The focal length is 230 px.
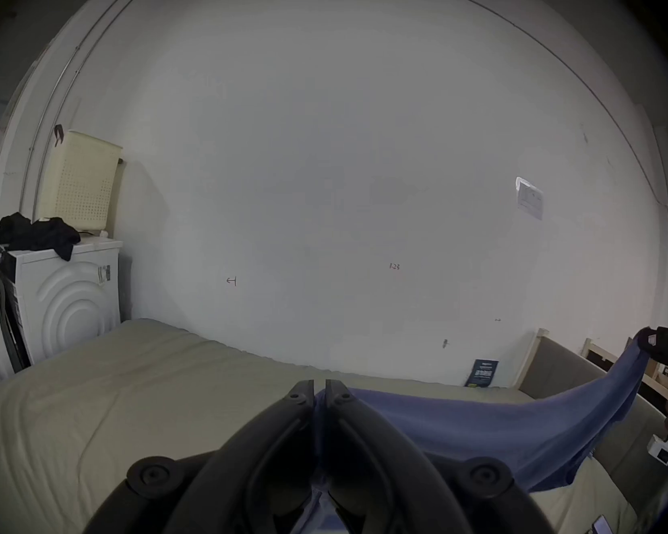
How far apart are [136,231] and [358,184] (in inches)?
43.34

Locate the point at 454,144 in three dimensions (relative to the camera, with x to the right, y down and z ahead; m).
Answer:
(0.536, -0.546, 0.836)

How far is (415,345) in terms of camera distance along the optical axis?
3.035 feet

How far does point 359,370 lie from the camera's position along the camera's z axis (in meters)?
0.934

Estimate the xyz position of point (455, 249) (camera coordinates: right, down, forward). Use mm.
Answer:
(514, -81, 886)

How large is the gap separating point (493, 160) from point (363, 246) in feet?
2.524

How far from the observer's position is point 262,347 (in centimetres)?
91.9

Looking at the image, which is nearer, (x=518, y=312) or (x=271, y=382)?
(x=271, y=382)

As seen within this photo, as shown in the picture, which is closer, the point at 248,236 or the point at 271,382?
the point at 271,382

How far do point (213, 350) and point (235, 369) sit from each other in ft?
0.494

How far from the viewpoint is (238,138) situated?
2.726 ft

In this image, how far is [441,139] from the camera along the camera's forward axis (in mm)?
835

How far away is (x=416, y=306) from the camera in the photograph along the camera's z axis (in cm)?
90.8

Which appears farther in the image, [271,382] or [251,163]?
[251,163]

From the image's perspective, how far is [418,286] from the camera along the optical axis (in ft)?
2.953

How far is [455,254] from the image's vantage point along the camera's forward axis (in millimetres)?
888

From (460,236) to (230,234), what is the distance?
962mm

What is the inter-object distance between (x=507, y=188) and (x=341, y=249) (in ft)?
2.828

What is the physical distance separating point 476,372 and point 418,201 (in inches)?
34.72

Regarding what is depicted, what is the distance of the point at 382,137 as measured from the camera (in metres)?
0.837

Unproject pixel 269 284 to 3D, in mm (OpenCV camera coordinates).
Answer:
(-260, 68, 894)
